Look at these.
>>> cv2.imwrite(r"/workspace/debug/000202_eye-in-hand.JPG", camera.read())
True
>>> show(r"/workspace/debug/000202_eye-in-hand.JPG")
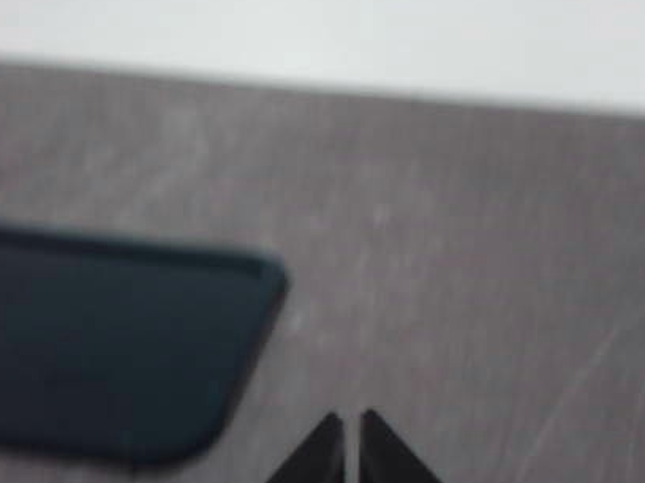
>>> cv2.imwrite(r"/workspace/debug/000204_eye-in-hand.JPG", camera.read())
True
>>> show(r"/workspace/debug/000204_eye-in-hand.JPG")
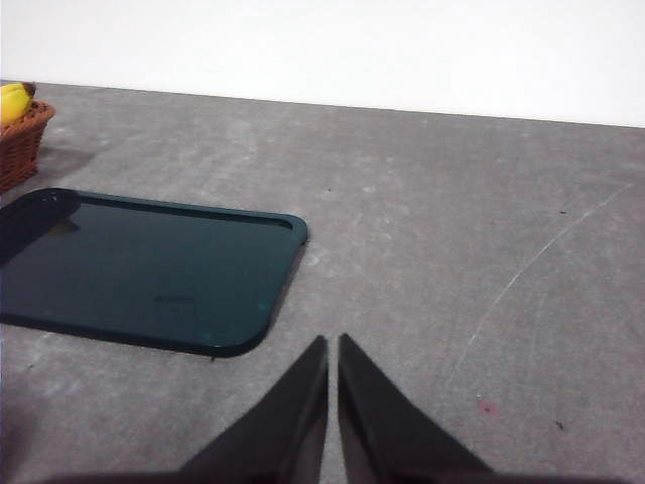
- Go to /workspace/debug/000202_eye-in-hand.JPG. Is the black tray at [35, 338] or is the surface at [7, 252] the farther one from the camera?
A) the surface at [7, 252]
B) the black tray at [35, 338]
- A
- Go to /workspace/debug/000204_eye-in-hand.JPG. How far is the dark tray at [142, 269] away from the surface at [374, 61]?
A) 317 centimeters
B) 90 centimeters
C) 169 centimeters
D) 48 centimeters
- D
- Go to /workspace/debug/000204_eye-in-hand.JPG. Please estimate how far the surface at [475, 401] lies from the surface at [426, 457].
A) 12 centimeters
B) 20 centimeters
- B
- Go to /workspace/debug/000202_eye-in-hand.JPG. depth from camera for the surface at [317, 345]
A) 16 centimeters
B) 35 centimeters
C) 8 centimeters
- B
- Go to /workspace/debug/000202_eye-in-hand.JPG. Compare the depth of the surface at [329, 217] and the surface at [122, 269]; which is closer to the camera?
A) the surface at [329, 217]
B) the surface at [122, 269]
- B
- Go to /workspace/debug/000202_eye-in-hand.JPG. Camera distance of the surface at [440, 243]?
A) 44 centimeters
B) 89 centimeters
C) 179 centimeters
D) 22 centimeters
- A
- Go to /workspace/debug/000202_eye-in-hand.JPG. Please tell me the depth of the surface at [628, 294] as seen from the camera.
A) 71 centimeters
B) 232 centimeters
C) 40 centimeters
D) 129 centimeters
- C
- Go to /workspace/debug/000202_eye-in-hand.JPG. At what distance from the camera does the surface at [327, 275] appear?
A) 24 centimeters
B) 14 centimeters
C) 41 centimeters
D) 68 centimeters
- C
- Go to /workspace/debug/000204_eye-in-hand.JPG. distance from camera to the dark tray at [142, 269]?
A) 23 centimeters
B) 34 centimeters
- B
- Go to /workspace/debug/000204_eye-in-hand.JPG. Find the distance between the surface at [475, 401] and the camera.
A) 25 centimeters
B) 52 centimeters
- A
